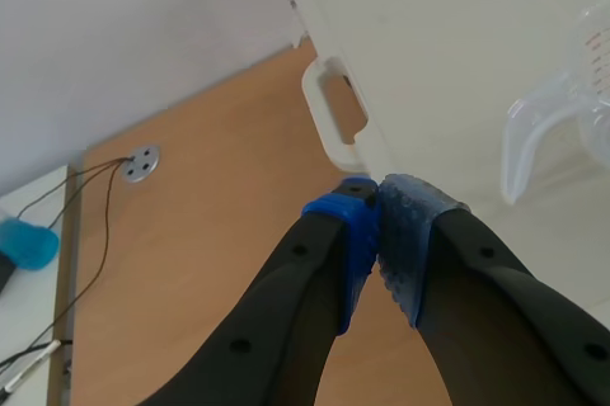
> If someone accidentally deleted half the image and the blue liquid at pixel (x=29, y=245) vanished, which half went, right or left?
A) left
B) right
A) left
> Panning which way, left or right, would be a mistake if you want the blue liquid centred in the shot?
A) left
B) right
B) right
